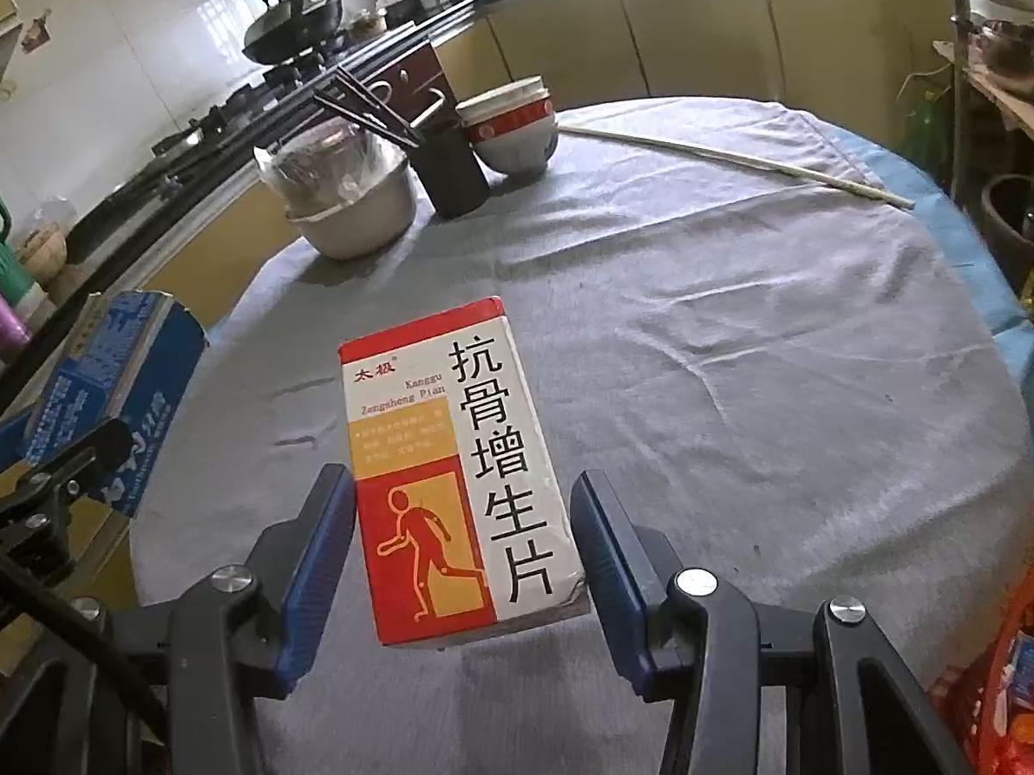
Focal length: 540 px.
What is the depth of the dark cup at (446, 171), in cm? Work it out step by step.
Real size ≈ 7.1 cm
Opposite edges: (422, 184), (475, 157)
Size in pixels = √((475 - 422)² + (184 - 157)²) = 59 px
Distance = focal length × real size / size in pixels = 540 × 7.1 / 59 = 65.0 cm
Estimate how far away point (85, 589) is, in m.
0.583
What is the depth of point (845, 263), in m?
0.336
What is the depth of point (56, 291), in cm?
78.1
